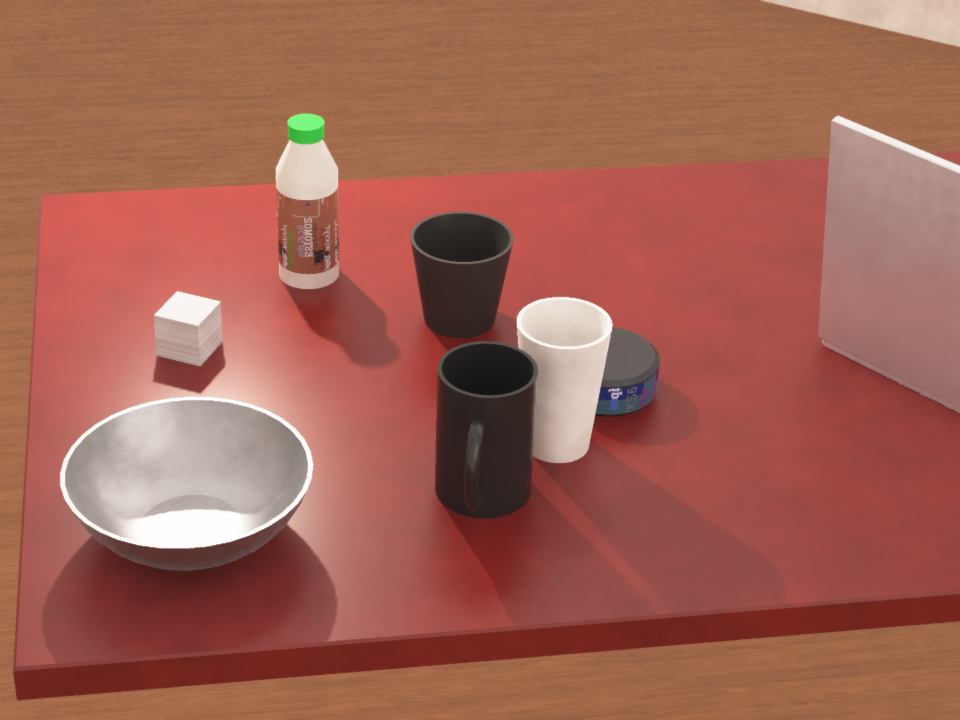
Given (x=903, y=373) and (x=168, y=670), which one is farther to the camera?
(x=903, y=373)

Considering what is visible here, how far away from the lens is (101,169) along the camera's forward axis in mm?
3486

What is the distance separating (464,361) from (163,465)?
23.6 centimetres

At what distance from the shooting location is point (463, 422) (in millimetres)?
1403

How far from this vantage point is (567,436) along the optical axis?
1489 mm

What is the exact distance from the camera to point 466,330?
5.380ft

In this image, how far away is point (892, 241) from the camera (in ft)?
5.029

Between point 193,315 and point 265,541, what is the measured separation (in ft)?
0.948

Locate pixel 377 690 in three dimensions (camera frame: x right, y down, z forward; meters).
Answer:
(-0.125, 0.404, 2.412)

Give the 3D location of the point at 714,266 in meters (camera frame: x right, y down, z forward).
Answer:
(0.208, -0.083, 1.754)

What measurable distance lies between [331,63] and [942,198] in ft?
8.281

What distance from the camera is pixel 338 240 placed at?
1.704m

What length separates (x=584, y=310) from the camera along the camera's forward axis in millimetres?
1490

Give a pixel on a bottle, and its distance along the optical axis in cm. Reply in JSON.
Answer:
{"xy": [307, 207], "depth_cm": 165.7}

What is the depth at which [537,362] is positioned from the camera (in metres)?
1.451

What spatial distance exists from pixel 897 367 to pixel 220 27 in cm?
263.7

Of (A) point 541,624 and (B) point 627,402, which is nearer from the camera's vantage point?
(A) point 541,624

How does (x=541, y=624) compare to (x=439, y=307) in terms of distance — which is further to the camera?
(x=439, y=307)
